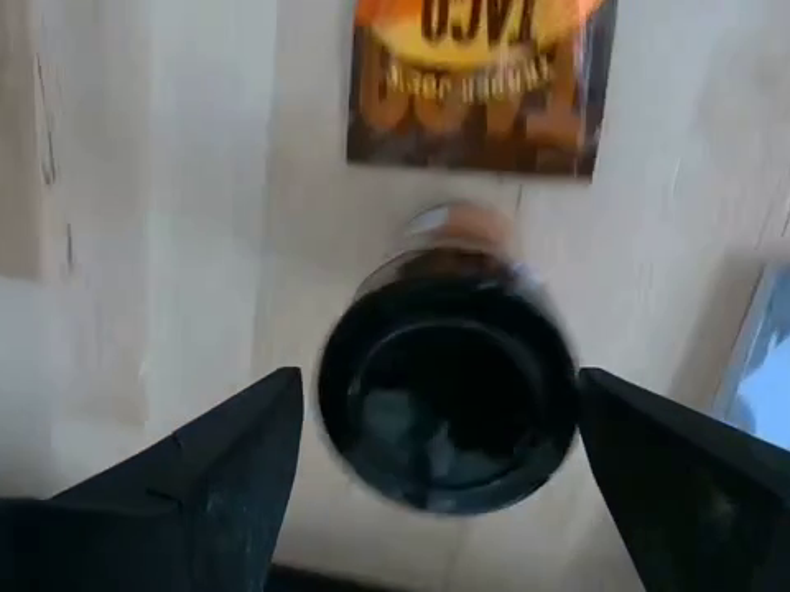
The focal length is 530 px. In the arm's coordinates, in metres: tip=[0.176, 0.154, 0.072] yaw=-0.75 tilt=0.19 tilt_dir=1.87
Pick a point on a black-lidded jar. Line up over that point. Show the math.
Black-lidded jar: at (450, 367)
Where the gripper would land: (441, 391)
Error right in the image ≈ 0.002 m
Error up in the image ≈ 0.008 m
Image right, in the arm's axes = (cos(yaw), sin(yaw)) = (cos(-0.75), sin(-0.75)) = (0.732, -0.682)
Image up, in the arm's axes = (-sin(yaw), cos(yaw)) = (0.682, 0.732)
Move = error right · image right + error up · image up = 0.002 · (0.732, -0.682) + 0.008 · (0.682, 0.732) = (0.007, 0.004) m
Target = tip + move = (0.176, 0.154) + (0.007, 0.004) = (0.183, 0.158) m
Length of the move = √(0.007² + 0.004²) = 0.008 m
Lined up before the move (within 0.02 m)? 0.008 < 0.02, so yes
